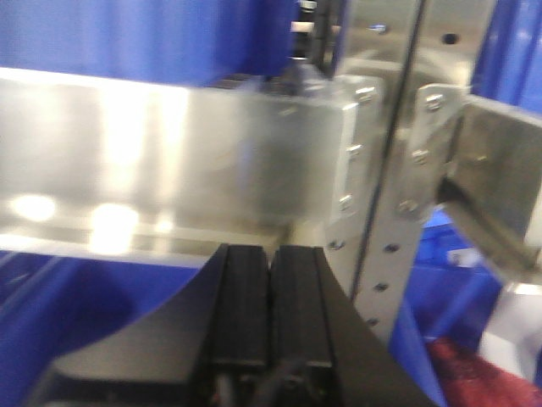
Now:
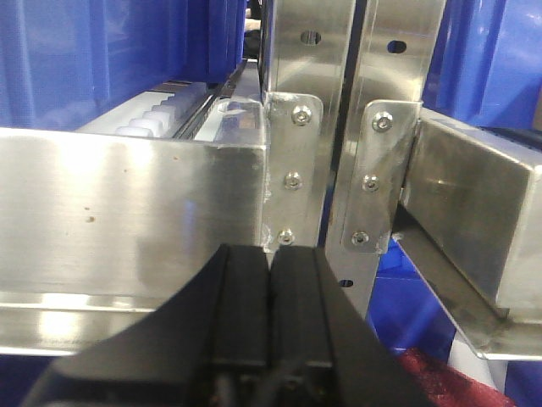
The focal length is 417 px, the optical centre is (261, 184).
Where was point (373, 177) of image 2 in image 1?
[423, 152]
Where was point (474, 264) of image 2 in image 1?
[509, 217]
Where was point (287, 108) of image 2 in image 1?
[354, 88]
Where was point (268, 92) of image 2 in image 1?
[335, 76]
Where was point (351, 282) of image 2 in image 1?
[396, 247]
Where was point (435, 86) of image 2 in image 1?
[478, 81]
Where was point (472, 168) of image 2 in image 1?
[511, 138]
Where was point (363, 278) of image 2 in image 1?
[408, 244]
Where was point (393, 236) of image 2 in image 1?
[437, 206]
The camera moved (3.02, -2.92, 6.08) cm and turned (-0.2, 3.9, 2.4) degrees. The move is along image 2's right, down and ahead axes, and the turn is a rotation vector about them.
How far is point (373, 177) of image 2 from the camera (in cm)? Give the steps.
Same point in image 1: (423, 152)
Lens distortion: small
Without the rotation = (423, 152) rotated by (0.2, -3.9, -2.4) degrees = (390, 145)
Parallax in y = 145 - 177 = -32 px
Pixels from centre = 145 - 184 = -39 px
Depth = (focal length · move down - pixels from centre · move ahead) / parallax = (417 · (-2.92) - (-39) · 6.08) / (-32) = (-1217.64 - (-237.12)) / (-32) = -980.52 / (-32) = 30.6 cm
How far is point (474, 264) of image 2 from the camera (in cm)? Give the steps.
Same point in image 1: (509, 217)
Lens distortion: small
Without the rotation = (509, 217) rotated by (0.2, -3.9, -2.4) degrees = (473, 205)
Parallax in y = 205 - 264 = -59 px
Pixels from centre = 205 - 184 = 21 px
Depth = (focal length · move down - pixels from centre · move ahead) / parallax = (417 · (-2.92) - 21 · 6.08) / (-59) = (-1217.64 - 127.68) / (-59) = -1345.32 / (-59) = 22.8 cm
